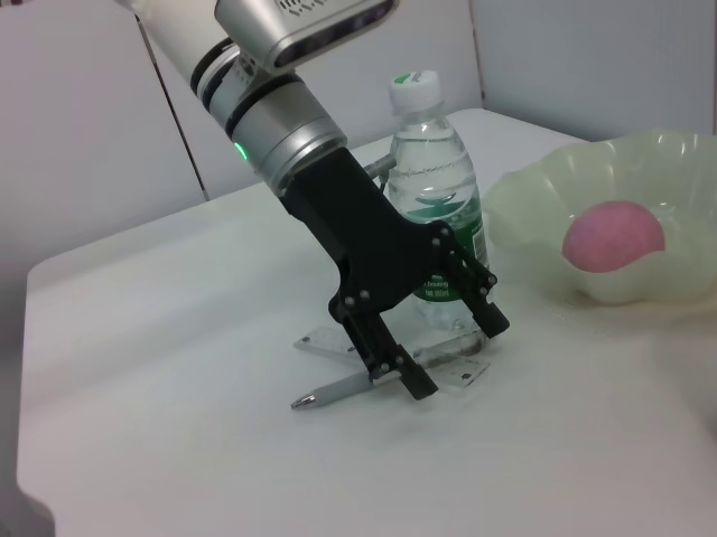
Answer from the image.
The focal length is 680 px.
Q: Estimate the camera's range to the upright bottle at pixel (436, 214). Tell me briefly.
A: 44.7 centimeters.
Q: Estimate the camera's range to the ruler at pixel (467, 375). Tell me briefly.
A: 44.4 centimeters.
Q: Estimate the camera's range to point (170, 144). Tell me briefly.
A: 82.6 centimeters.
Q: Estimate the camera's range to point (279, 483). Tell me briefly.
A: 40.1 centimeters.
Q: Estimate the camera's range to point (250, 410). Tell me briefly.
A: 46.7 centimeters.
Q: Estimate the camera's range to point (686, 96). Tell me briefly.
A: 60.1 centimeters.
